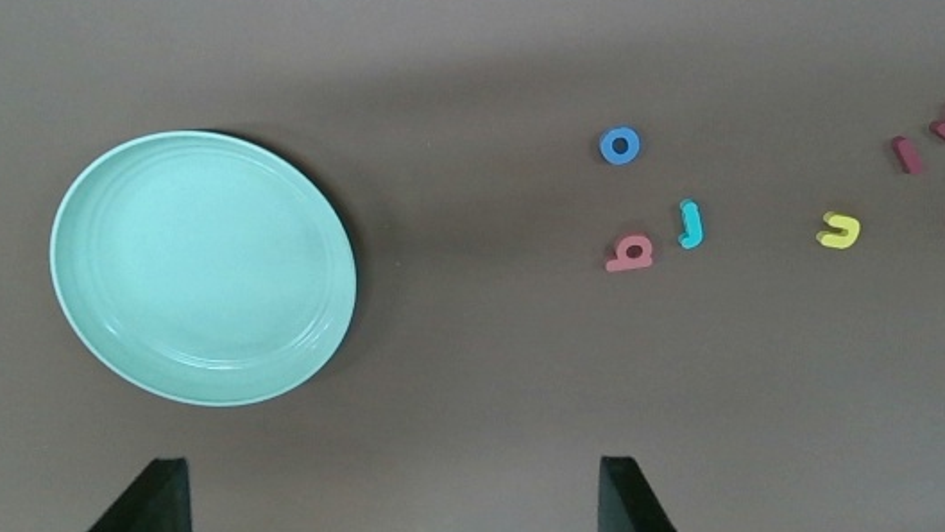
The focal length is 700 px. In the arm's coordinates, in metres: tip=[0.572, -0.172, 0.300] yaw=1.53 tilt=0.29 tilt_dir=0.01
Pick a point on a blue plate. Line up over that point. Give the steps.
Blue plate: at (203, 264)
Where the gripper would land: (416, 134)
Error right in the picture ≈ -0.149 m
Error up in the picture ≈ -0.086 m
Picture right, in the arm's axes = (cos(yaw), sin(yaw)) = (cos(1.53), sin(1.53)) = (0.041, 0.999)
Picture up, in the arm's axes = (-sin(yaw), cos(yaw)) = (-0.999, 0.041)
Move = error right × picture right + error up × picture up = -0.149 × (0.041, 0.999) + (-0.086) × (-0.999, 0.041) = (0.080, -0.152) m
Goal = tip + move = (0.572, -0.172) + (0.080, -0.152) = (0.652, -0.324) m
Distance to move = √(0.080² + (-0.152)²) = 0.172 m
Lined up before moving (within 0.02 m)? 0.172 ≥ 0.02, so no
